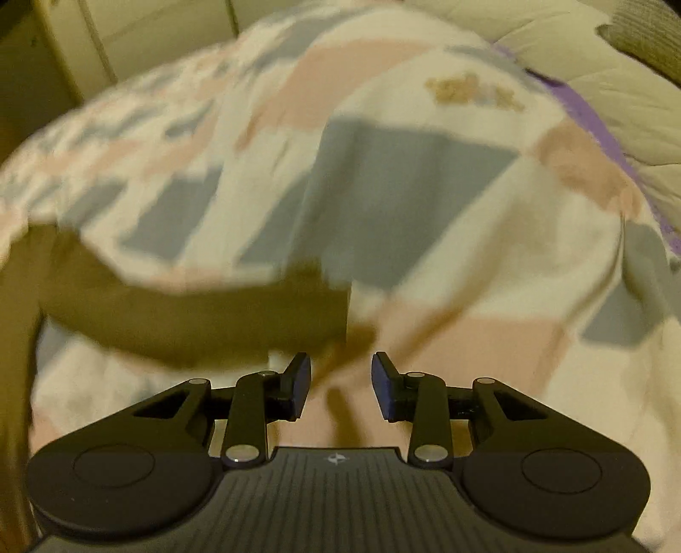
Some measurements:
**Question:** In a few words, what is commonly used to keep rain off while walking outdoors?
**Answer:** An umbrella or a raincoat

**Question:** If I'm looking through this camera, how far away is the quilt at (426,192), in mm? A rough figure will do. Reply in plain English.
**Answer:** The quilt at (426,192) has a depth from the camera of 173 millimeters.

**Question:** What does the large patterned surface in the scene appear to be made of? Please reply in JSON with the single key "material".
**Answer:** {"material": "fabric"}

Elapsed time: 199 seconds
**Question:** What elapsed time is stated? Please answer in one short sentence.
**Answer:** The stated elapsed time is 199 seconds.

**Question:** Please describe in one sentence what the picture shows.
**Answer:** A black two-fingered gripper is positioned above a patterned quilt in cream, grey and peach, on which an olive-brown garment with an outstretched sleeve is lying.

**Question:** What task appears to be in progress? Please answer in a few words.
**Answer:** Handling or folding a garment

